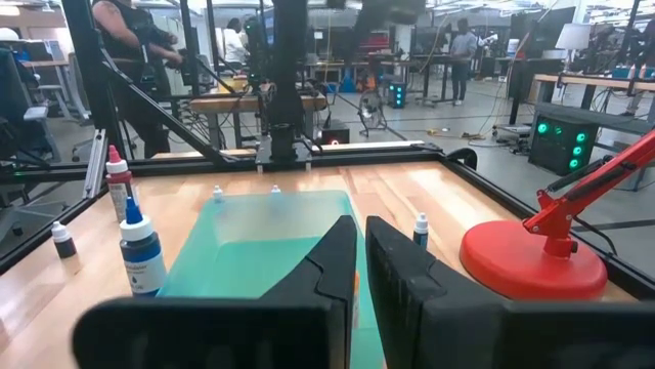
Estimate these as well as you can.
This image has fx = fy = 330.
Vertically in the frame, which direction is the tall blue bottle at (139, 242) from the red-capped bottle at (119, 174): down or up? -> down
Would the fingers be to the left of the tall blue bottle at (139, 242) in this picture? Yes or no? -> no
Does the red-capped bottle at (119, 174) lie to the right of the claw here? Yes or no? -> no
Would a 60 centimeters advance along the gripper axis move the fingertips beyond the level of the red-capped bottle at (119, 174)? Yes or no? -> yes
